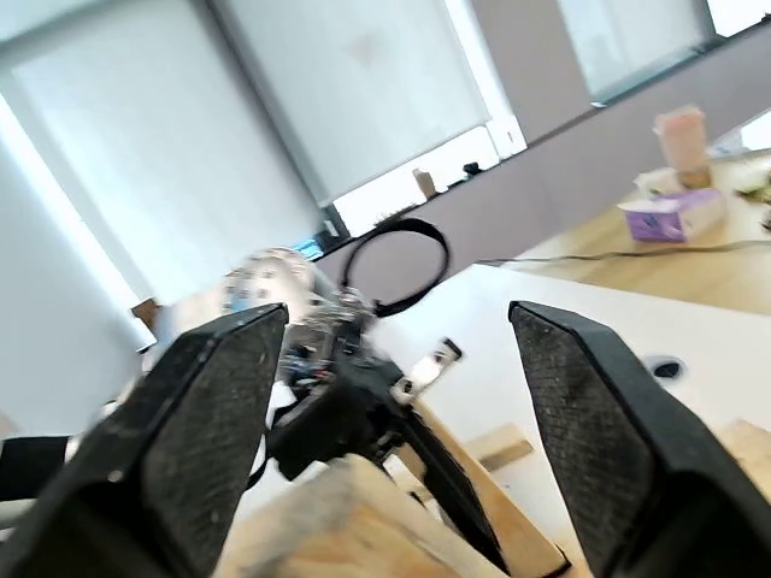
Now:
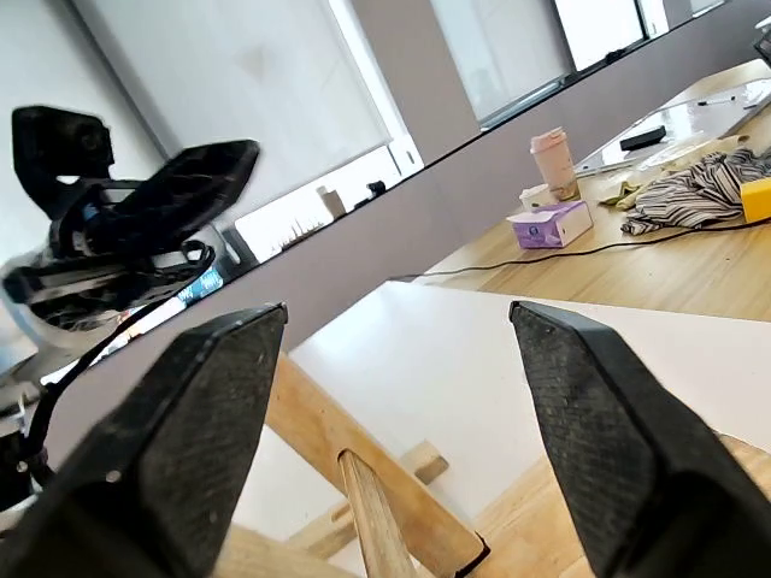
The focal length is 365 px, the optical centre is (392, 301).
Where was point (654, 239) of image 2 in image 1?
out of view
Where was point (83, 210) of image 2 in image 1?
moved
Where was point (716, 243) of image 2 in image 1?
out of view
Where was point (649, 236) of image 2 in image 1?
out of view
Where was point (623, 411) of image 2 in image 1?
on the gripper
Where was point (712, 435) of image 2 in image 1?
on the gripper
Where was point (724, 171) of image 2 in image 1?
out of view
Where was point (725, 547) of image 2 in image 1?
on the gripper
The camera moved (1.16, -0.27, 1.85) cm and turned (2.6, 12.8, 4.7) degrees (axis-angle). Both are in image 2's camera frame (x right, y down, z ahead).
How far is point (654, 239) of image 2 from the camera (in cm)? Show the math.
In image 1: out of view, so can't triangulate
Depth by eye ≈ 60.7 cm
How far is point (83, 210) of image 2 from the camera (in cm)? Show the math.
In image 1: it moved, so can't triangulate
Depth by eye ≈ 20.7 cm
